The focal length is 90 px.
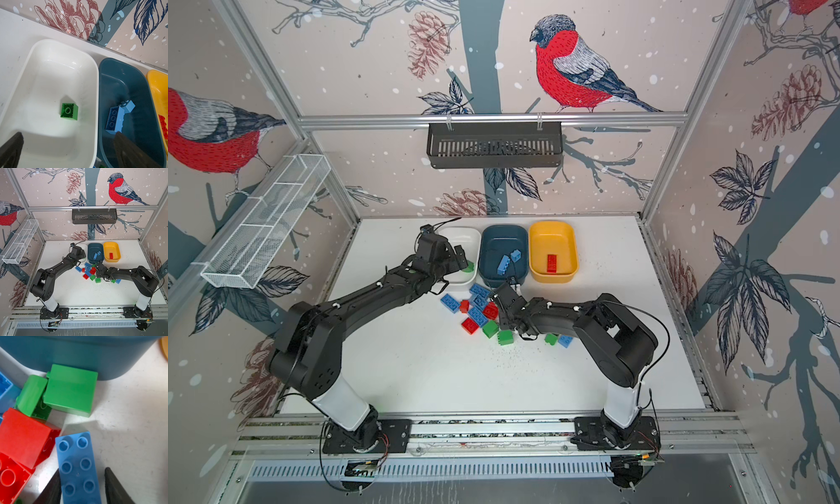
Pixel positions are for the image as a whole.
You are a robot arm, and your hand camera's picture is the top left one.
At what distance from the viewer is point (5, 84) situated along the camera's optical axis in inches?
7.49

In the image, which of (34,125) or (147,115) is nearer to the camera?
(34,125)

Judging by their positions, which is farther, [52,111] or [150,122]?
[150,122]

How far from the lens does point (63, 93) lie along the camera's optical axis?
0.246 m

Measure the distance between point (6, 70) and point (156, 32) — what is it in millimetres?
516

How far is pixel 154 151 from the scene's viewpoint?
0.818 ft

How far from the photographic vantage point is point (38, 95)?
0.704 feet

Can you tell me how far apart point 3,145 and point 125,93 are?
0.340 metres

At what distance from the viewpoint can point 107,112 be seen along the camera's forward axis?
0.285 m

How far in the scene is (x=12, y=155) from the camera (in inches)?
2.76

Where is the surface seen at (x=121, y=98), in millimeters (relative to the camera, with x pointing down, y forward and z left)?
(42, 331, -118)

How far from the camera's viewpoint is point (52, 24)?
343 mm

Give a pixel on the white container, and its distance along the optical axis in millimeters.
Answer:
[50, 58], 252 millimeters

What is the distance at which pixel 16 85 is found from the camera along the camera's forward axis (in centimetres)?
14.4

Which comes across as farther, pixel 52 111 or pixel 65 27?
pixel 65 27

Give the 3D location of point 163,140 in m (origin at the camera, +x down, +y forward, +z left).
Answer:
(0.118, 0.250, -0.174)

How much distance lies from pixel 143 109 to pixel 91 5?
332 millimetres

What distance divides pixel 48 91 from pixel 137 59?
1.491 ft
